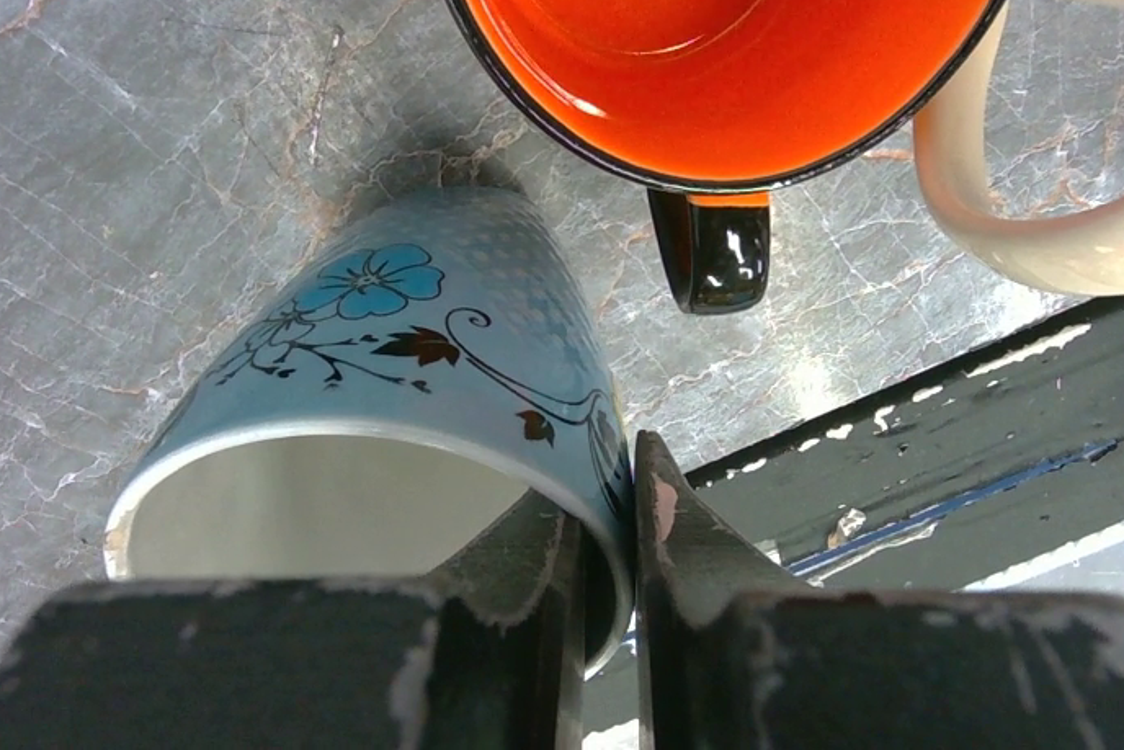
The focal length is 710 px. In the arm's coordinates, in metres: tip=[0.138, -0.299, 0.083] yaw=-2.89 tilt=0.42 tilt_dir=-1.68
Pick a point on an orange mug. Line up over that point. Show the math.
Orange mug: pixel (701, 64)
Spot straight below the gripper: (574, 306)
Error right in the picture ≈ 0.029 m
Error up in the picture ≈ 0.070 m
Picture right, in the arm's axes = (cos(yaw), sin(yaw)) = (cos(-2.89), sin(-2.89)) = (-0.969, -0.249)
Picture up, in the arm's axes = (-sin(yaw), cos(yaw)) = (0.249, -0.969)
Move = error right · picture right + error up · picture up = 0.029 · (-0.969, -0.249) + 0.070 · (0.249, -0.969) = (-0.011, -0.075) m
New position = tip + move = (0.138, -0.299) + (-0.011, -0.075) = (0.127, -0.374) m
Distance to move = √((-0.011)² + (-0.075)²) = 0.076 m
Lined up before the move (within 0.02 m)? 0.076 ≥ 0.02, so no
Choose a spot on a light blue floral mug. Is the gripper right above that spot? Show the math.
Light blue floral mug: pixel (391, 342)
Spot straight below the gripper: (574, 306)
Error right in the picture ≈ -0.036 m
Error up in the picture ≈ 0.040 m (measured parallel to the ground, though from here the point appears below the landing spot)
Picture right, in the arm's axes = (cos(yaw), sin(yaw)) = (cos(-2.89), sin(-2.89)) = (-0.969, -0.249)
Picture up, in the arm's axes = (-sin(yaw), cos(yaw)) = (0.249, -0.969)
Move = error right · picture right + error up · picture up = -0.036 · (-0.969, -0.249) + 0.040 · (0.249, -0.969) = (0.045, -0.030) m
New position = tip + move = (0.138, -0.299) + (0.045, -0.030) = (0.183, -0.329) m
Distance to move = √(0.045² + (-0.030)²) = 0.054 m
Lined up (within 0.02 m)? 0.054 ≥ 0.02, so no
